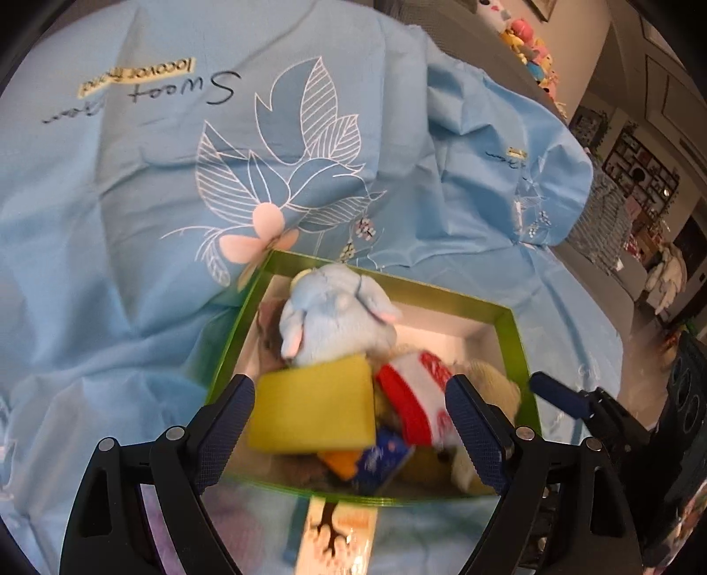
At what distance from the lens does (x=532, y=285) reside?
0.461 metres

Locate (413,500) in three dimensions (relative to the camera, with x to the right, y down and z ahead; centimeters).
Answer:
(3.9, 12.4, 13.5)

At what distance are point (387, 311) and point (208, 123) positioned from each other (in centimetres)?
19.7

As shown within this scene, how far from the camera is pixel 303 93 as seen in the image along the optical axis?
0.173 m

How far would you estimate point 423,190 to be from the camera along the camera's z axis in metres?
0.357

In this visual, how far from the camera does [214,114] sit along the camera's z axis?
148 mm

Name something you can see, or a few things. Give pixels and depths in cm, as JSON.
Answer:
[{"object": "pale blue plush toy", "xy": [335, 319], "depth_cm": 19.1}, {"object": "green-rimmed box", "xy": [442, 293], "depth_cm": 27.1}, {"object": "red-and-white plush", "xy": [419, 393], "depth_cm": 17.3}, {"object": "yellow sponge", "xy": [313, 406], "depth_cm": 17.4}, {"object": "light blue floral sheet", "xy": [176, 176], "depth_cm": 15.6}]

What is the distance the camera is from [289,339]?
0.197 metres

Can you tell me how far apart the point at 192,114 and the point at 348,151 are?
0.137 m

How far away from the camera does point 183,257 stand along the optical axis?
18.8 cm

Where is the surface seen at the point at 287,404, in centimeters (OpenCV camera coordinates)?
(-4.5, 7.2, 18.1)

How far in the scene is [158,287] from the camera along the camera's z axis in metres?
0.188

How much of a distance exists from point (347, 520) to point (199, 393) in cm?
16.0

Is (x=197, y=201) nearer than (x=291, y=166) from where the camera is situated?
Yes

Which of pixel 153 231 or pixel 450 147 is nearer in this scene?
pixel 153 231

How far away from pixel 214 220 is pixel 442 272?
0.342 m

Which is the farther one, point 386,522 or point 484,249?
point 484,249

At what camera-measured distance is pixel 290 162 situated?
199mm
